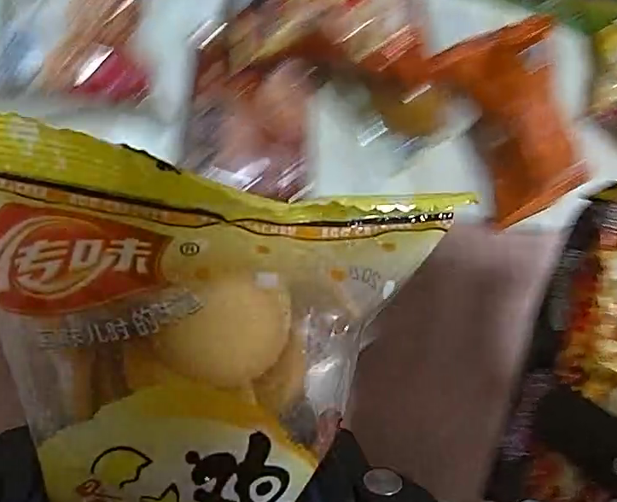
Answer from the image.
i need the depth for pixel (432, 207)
3.5 inches.
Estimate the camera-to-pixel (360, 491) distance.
3.2 inches.
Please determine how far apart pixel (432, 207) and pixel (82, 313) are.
2.3 inches.
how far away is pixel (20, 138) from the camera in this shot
2.7 inches.
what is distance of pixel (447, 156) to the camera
11.7 inches.
